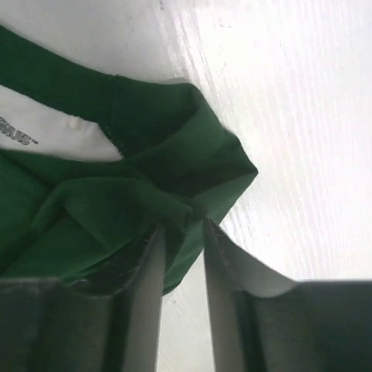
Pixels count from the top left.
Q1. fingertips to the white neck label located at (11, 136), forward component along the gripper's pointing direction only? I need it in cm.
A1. 3.0

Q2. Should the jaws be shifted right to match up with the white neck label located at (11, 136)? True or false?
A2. False

